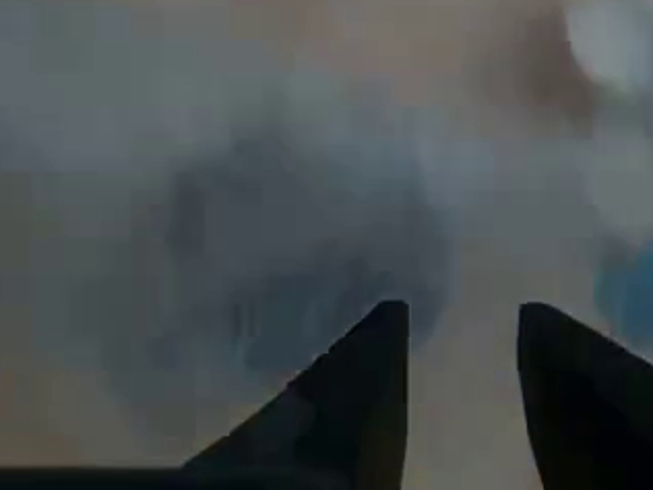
Say how far the spot at pixel (327, 127) is from the spot at pixel (32, 104). Report lengths in centimetres.
Around 12.1 centimetres.

The spot at pixel (443, 488) is how far from the camera? Report lengths in centimetres.
28.9 centimetres from the camera.

What's the z-distance of the spot at pixel (558, 141) from the camera? Report lengths in centimetres.
The depth is 32.8 centimetres.

